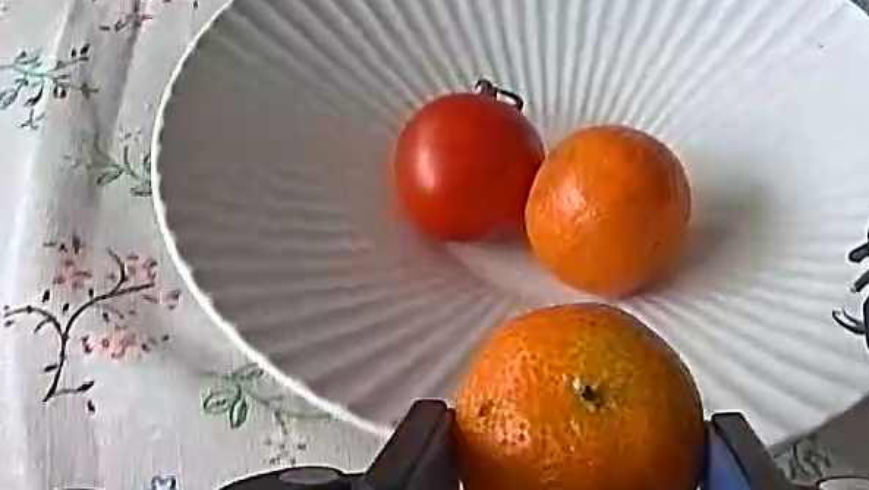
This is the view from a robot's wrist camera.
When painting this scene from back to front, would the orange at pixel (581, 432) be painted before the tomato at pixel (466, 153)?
no
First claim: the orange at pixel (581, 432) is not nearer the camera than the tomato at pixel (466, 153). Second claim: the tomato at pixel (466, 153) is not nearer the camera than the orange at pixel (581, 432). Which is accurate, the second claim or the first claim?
the second claim
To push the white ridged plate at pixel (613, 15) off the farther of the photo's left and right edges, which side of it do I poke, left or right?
right
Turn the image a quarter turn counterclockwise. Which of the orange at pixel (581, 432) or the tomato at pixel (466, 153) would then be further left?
the tomato
